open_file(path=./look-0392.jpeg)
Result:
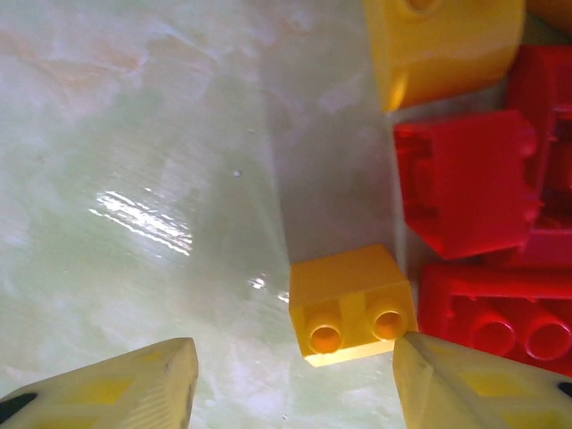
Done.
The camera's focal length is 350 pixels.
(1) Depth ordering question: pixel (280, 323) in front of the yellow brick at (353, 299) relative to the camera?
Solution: No
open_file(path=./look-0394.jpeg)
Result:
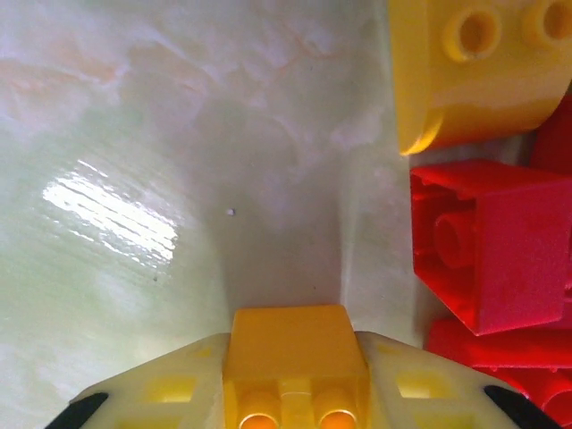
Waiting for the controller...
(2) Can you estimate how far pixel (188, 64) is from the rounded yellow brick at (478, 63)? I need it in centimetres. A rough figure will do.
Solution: 6cm or so.
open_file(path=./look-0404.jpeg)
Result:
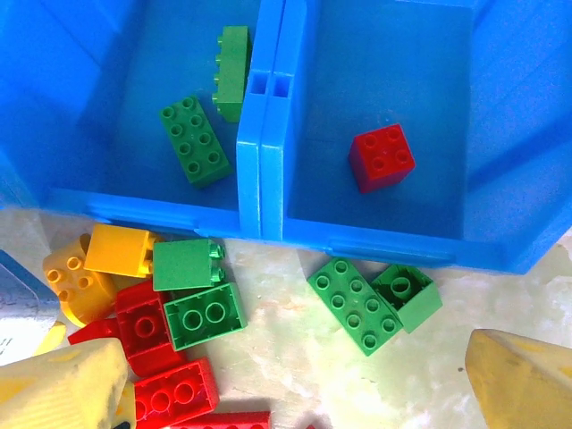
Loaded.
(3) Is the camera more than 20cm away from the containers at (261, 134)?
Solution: No
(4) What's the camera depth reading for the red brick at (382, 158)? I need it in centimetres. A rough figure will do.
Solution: Estimated at 23cm.
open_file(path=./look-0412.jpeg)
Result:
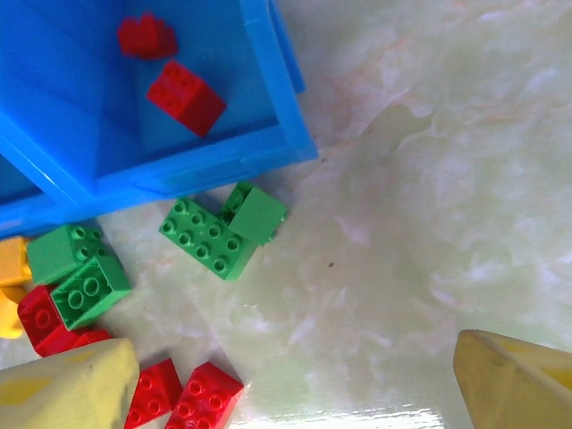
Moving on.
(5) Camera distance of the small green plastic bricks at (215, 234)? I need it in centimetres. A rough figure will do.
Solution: That's 23cm.
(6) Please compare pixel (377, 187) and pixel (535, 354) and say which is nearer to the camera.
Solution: The closer one is pixel (535, 354).
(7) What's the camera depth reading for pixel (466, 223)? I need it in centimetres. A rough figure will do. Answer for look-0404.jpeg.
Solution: Roughly 25cm from the viewpoint.
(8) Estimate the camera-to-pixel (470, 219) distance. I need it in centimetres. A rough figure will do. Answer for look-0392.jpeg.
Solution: Roughly 8cm from the viewpoint.
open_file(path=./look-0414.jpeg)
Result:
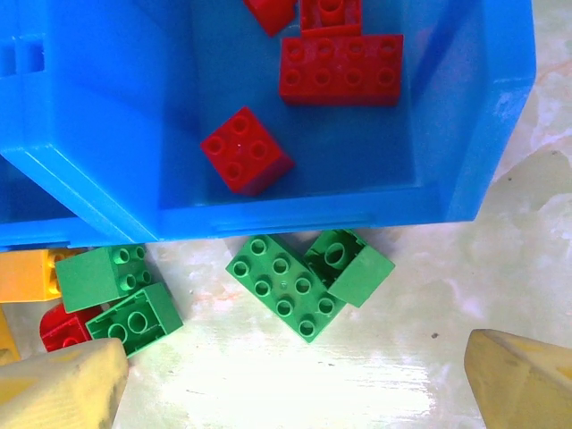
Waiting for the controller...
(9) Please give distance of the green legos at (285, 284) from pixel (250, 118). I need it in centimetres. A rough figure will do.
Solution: Around 9cm.
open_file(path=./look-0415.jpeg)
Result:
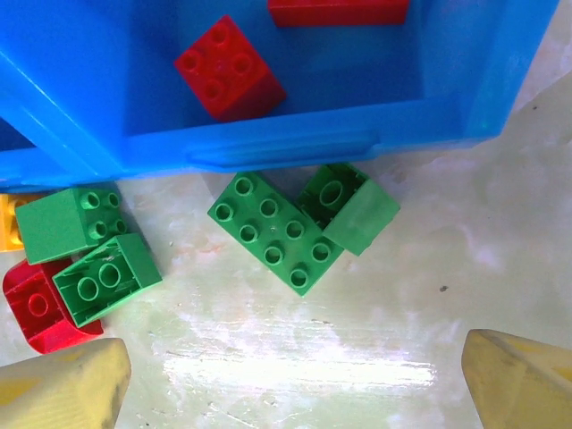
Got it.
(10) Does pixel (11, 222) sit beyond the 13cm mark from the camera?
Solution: Yes
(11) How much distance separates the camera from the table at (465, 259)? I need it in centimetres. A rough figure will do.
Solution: Its depth is about 17cm.
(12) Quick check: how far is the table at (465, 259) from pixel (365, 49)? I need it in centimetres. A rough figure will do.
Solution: Estimated: 11cm.
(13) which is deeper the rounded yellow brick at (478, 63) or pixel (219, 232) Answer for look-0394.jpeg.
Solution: Pixel (219, 232) is deeper.
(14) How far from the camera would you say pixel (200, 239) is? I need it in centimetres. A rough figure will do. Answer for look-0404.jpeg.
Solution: 23cm, roughly.
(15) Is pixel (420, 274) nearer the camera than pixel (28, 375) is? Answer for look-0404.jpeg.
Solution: No
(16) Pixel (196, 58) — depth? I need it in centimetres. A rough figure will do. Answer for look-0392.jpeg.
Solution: Somewhere near 10cm.
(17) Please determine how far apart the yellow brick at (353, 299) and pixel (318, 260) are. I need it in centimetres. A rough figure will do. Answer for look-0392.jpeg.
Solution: About 3cm apart.
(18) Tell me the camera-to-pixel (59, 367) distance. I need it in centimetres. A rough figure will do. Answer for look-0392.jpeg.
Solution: Depth: 13cm.
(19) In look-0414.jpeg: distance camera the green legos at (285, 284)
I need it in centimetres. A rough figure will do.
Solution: Maybe 19cm.
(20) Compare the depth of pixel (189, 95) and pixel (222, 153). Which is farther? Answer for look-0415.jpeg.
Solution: I think pixel (189, 95).
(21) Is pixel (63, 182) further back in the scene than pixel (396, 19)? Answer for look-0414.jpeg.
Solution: No
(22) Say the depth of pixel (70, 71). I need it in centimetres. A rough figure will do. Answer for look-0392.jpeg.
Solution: The depth is 10cm.
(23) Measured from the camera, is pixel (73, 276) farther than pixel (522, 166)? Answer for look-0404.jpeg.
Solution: Yes
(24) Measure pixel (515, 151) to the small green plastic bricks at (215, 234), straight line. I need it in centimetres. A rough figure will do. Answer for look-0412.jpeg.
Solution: Approximately 20cm.
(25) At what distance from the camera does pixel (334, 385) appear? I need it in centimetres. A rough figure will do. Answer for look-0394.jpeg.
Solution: Close to 7cm.
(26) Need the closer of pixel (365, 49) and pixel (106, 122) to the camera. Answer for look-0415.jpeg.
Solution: Going with pixel (106, 122).
